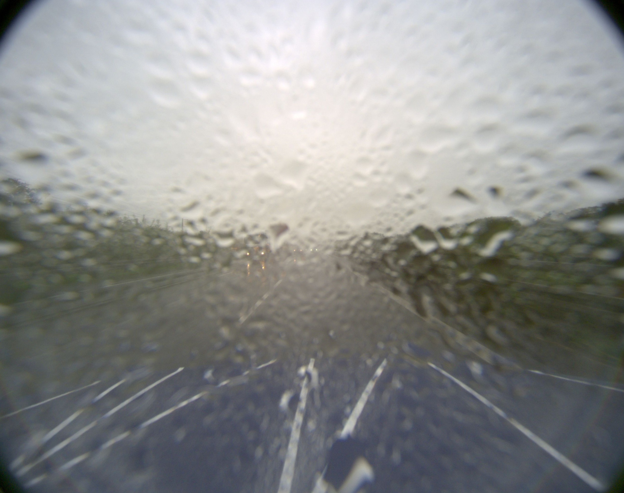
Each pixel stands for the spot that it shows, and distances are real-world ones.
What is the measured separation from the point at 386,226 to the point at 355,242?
50 centimetres

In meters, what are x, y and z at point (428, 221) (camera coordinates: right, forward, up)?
(1.41, 2.69, 0.34)

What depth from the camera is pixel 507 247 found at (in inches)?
335

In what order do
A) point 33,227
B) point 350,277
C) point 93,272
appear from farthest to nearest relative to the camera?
point 33,227, point 93,272, point 350,277

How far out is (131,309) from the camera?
19.9ft

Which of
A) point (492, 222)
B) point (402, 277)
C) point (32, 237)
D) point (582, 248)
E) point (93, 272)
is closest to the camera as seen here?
point (582, 248)

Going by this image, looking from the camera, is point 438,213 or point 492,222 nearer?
point 438,213

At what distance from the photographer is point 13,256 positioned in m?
12.4

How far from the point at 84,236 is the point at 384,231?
24.7 m

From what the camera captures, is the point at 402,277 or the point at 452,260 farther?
the point at 402,277

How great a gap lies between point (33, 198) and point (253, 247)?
80463 mm

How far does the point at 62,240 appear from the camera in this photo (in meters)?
15.6

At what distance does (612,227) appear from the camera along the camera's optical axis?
2287 centimetres

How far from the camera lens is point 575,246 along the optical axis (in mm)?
6412

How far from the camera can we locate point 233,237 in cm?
5593

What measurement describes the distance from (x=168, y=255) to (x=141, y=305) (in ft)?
62.5

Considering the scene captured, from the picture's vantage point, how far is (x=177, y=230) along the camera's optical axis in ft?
100

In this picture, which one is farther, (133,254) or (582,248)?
(133,254)

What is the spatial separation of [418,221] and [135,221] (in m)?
32.8

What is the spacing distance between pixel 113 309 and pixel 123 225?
2166 centimetres

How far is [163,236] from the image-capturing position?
27335 millimetres

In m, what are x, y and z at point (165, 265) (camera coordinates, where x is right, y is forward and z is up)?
(-12.53, 18.52, -1.43)

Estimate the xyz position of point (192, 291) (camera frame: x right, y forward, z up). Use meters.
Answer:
(-4.64, 8.43, -1.62)
